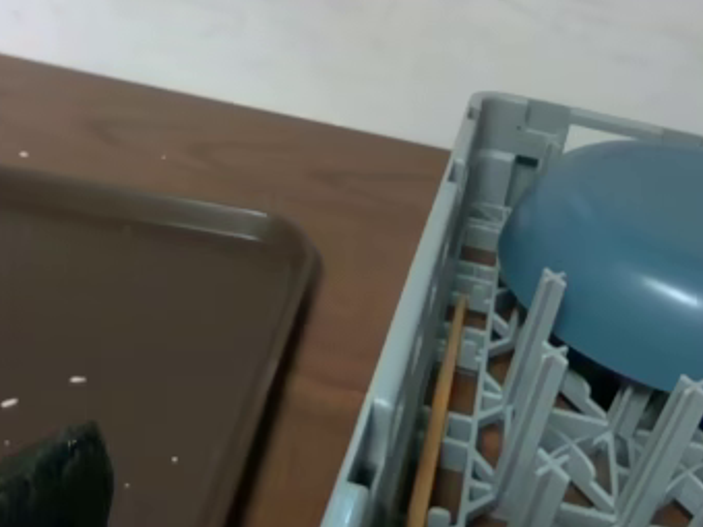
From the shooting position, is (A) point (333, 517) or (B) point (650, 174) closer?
(A) point (333, 517)

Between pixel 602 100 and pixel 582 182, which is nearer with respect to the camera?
pixel 582 182

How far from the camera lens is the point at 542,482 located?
19.8 centimetres

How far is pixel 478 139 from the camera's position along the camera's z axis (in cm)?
44.5

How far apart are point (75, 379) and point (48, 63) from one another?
432mm

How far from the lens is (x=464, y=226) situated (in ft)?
1.43

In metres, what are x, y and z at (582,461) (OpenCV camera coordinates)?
(0.103, 0.088, 0.292)

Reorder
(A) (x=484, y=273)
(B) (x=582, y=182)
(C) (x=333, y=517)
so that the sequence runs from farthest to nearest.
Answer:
(A) (x=484, y=273), (B) (x=582, y=182), (C) (x=333, y=517)

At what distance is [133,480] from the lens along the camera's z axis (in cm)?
29.1

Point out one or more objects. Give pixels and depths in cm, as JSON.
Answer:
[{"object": "wooden stick", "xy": [433, 451], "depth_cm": 29.2}]

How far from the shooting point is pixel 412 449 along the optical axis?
11.58 inches

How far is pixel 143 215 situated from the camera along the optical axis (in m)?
0.45

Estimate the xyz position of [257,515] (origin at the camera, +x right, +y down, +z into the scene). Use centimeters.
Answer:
(-3.7, 10.2, 28.3)

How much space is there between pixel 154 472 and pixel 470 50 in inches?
16.51

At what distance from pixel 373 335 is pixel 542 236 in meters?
0.12

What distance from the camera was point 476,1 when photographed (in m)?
0.54

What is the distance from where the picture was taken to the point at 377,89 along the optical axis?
595mm

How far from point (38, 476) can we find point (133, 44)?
60.8 centimetres
